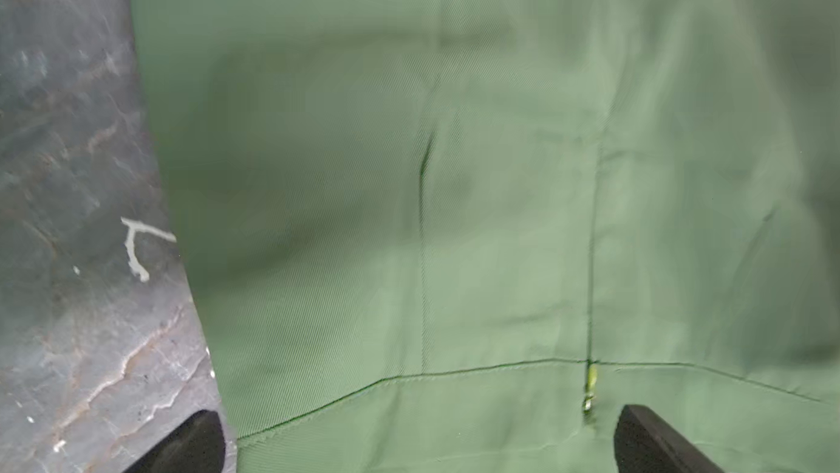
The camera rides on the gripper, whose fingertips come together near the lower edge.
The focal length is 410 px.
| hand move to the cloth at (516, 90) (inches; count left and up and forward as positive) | [-2, +2, +5] |
